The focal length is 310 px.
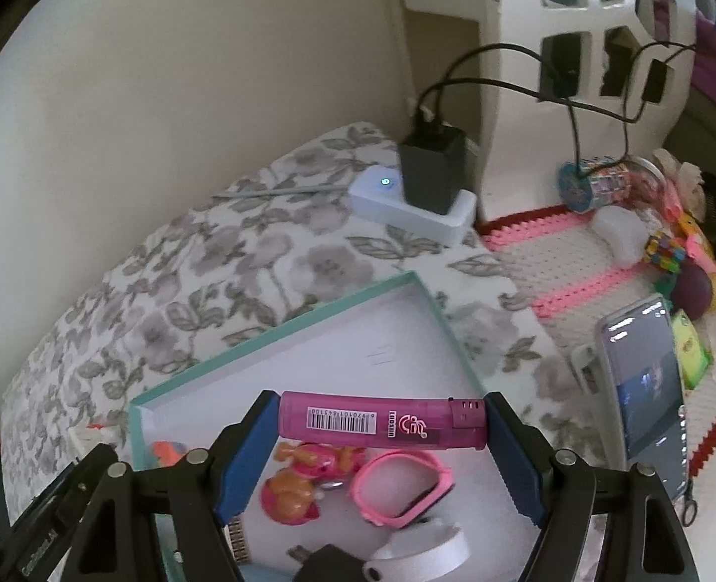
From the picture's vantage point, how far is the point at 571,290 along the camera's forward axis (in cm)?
22.9

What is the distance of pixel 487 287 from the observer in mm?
234

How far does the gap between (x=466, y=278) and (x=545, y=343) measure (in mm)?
84

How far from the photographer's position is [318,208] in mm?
324

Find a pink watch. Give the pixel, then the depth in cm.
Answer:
[402,488], 17.0 cm

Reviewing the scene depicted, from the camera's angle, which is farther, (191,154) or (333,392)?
(191,154)

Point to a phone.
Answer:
(644,394)

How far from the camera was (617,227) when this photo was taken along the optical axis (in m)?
0.23

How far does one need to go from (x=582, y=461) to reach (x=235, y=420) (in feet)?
0.78

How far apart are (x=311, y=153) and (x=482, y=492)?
0.42 m

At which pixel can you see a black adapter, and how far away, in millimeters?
(434, 168), 207 millimeters

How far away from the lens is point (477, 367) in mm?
204

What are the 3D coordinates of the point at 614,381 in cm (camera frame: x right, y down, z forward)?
(14.9, 5.0, 12.6)

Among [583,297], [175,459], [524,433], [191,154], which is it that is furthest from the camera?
[191,154]

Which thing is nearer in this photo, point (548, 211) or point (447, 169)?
point (447, 169)

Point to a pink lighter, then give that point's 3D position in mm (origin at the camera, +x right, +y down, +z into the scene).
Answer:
(382, 421), at (8, 45, 100)

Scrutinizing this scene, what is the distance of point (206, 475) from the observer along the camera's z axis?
0.06m

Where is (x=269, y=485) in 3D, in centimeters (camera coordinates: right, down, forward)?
(-5.7, 11.9, 15.8)

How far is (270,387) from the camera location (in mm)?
229

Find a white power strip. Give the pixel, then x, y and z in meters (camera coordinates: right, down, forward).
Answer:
(431, 222), at (0.062, -0.059, 0.253)

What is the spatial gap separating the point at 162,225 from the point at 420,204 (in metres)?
0.42

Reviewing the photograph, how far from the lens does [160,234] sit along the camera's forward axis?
39.3cm
